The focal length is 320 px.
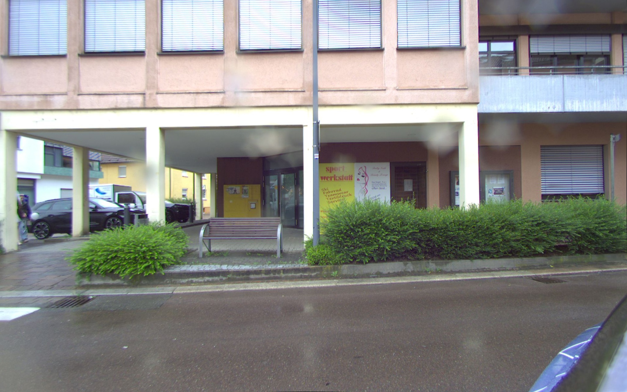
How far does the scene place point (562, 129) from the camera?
10.6 metres

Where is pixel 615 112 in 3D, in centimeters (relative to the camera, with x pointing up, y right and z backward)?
(228, 912, -967)

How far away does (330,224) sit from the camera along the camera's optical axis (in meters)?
6.43

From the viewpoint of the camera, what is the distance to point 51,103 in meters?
8.18

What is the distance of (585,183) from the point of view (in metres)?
10.7

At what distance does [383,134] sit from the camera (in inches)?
389

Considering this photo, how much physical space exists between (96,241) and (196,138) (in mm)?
5118

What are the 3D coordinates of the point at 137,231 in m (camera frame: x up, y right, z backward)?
(-0.73, -3.33, -6.30)

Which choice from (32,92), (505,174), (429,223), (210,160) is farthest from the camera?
(210,160)

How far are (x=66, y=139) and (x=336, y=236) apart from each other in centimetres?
928

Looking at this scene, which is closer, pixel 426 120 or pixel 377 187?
pixel 426 120

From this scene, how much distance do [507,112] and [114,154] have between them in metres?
14.0

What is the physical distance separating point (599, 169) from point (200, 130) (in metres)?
12.7

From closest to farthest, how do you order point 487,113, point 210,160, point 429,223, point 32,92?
point 429,223 < point 32,92 < point 487,113 < point 210,160

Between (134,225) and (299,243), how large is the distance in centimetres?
402

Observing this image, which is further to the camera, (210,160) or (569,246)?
(210,160)

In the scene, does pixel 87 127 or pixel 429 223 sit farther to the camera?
pixel 87 127

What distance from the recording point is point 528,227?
7.01 metres

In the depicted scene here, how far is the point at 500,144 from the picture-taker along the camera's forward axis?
10626 millimetres

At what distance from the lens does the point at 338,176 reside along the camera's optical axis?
35.4ft

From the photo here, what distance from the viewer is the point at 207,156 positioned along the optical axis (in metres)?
14.6

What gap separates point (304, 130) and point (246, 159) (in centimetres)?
650

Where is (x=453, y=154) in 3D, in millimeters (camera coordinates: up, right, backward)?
(1199, 4749, -10652)
